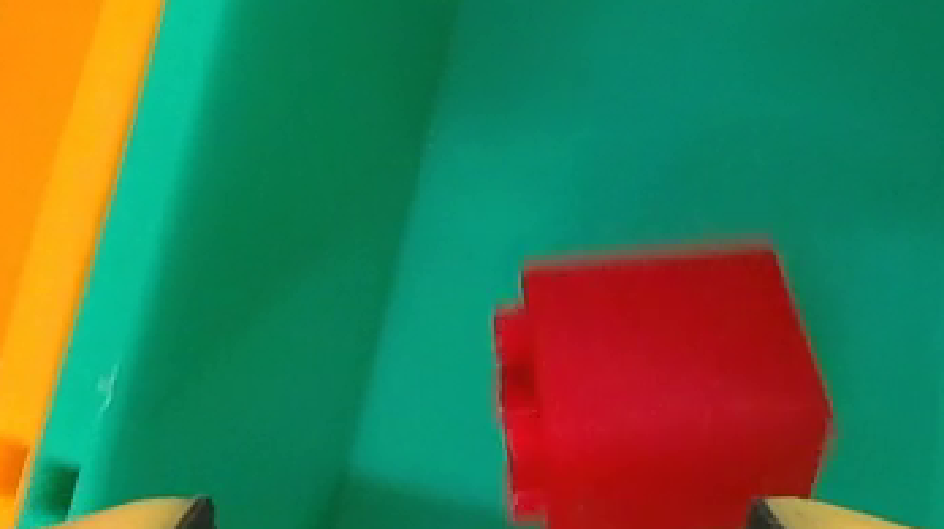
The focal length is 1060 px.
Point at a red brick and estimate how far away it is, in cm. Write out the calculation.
Position in the image: (660, 392)
Opposite edges: (497, 415), (824, 385)
Size in pixels = √((824 - 497)² + (415 - 385)²) = 328 px
True size ≈ 4.5 cm
Distance from the camera = focal length × true size / size in pixels = 1060 × 4.5 / 328 = 14.5 cm
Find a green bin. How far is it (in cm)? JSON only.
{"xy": [305, 212], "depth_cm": 16.8}
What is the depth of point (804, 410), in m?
0.14
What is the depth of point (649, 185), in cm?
19.4
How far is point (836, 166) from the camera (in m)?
0.18
